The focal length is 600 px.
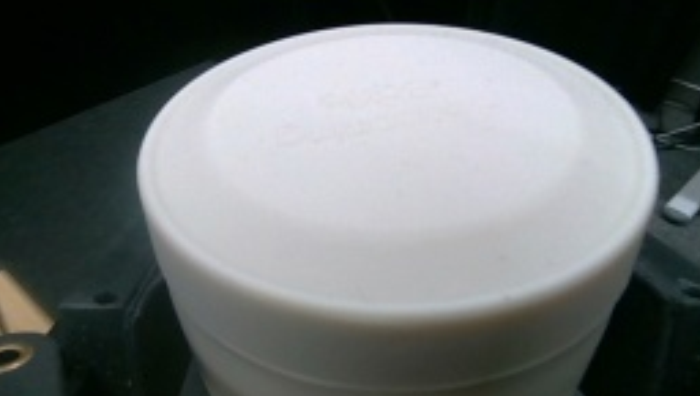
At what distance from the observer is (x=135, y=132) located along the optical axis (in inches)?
13.96

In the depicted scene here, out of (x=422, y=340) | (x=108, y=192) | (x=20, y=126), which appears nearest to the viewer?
(x=422, y=340)

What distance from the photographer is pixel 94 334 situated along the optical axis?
0.229ft

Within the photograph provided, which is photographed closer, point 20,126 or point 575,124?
point 575,124

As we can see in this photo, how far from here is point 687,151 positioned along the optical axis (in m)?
1.840

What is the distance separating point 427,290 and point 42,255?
26.1 cm

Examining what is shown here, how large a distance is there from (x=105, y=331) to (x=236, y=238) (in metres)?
0.024

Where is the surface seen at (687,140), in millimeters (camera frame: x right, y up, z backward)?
(1035, 177, -1886)

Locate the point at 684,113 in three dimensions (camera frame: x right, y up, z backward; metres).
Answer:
(1.091, 0.278, -2.002)

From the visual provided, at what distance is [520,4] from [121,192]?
1.968m

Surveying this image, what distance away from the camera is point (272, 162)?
6.8cm

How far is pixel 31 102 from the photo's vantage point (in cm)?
116.0

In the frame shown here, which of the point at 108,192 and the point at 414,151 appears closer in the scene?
the point at 414,151

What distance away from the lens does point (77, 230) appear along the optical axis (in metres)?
0.282

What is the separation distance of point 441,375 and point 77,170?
30.6 cm

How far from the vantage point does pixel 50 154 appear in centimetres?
32.6

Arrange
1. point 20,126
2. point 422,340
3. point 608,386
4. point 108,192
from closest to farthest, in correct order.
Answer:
point 422,340
point 608,386
point 108,192
point 20,126

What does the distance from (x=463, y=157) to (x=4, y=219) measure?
282 mm

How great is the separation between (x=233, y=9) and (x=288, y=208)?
134.3 cm

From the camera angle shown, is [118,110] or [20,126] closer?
[118,110]

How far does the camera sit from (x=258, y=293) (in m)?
0.055

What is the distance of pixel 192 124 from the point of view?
7.3cm

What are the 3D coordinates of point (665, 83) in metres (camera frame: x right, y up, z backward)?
(1.015, 0.371, -1.972)
